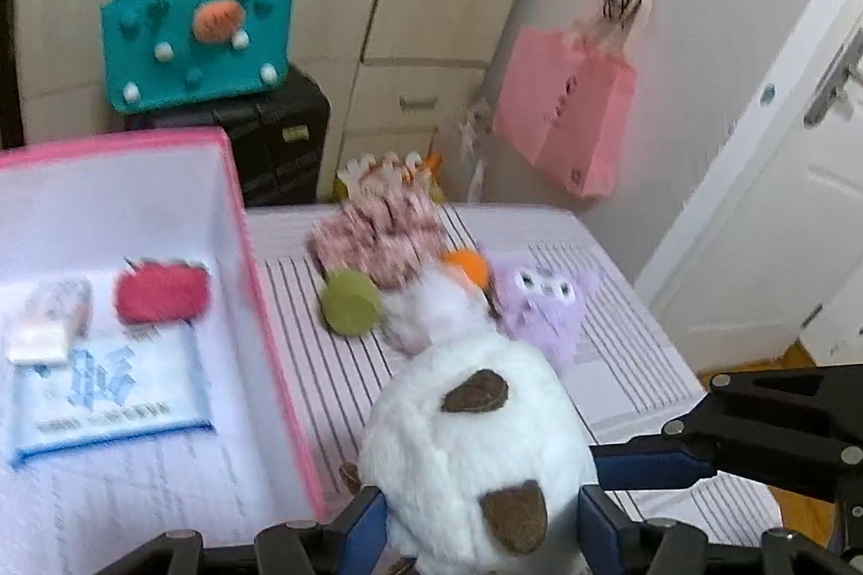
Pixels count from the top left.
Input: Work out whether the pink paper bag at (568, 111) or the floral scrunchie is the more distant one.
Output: the pink paper bag
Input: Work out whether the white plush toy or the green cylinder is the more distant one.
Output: the green cylinder
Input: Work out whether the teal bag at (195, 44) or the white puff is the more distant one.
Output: the teal bag
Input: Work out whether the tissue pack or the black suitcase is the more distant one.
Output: the black suitcase
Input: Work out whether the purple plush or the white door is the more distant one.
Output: the white door
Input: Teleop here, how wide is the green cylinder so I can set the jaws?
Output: 4.2 centimetres
